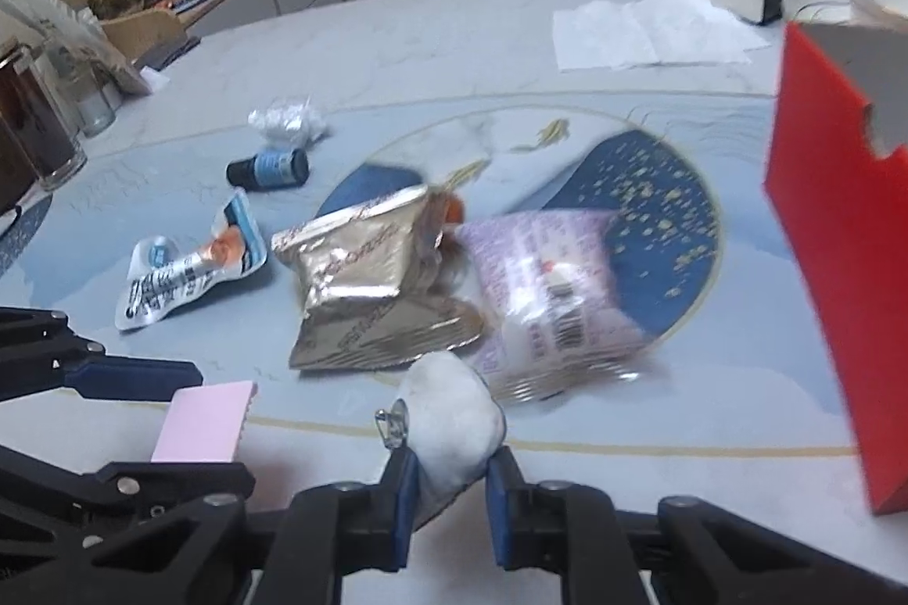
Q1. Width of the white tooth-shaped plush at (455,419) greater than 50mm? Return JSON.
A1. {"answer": false}

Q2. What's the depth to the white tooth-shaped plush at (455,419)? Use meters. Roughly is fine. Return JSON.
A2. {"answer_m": 0.14}

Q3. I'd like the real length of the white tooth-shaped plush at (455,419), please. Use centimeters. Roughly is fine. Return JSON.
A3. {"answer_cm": 4}

